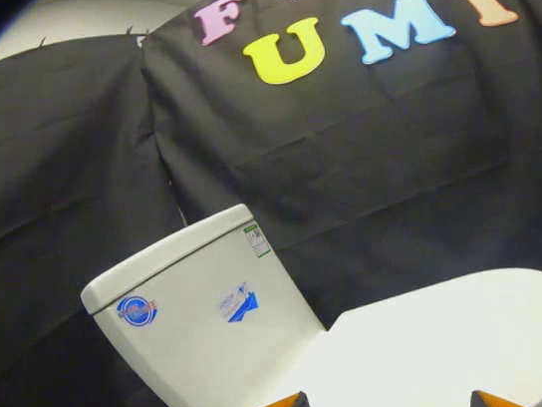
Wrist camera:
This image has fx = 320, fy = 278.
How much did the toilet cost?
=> Can't tell from the photo.
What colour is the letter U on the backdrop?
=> The letter U is yellow.
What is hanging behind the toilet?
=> Black fabric with colourful letters.
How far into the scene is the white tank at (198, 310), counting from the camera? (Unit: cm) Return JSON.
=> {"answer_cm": 44.8}
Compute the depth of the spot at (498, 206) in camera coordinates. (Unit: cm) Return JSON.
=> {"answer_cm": 88.3}
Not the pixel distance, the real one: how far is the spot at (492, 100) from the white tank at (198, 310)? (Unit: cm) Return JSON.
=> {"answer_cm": 109.8}
